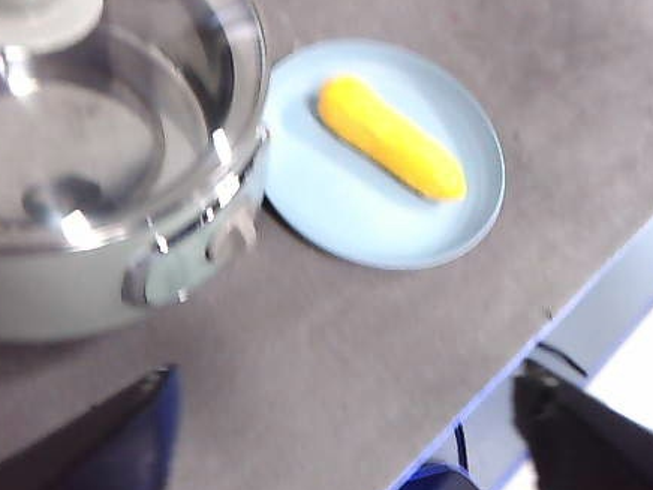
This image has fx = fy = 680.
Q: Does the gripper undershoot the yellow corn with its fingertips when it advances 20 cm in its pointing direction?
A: Yes
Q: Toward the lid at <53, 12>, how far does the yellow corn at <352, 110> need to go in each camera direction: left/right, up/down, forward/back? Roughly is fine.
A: 14 cm to the left; 1 cm up; 19 cm back
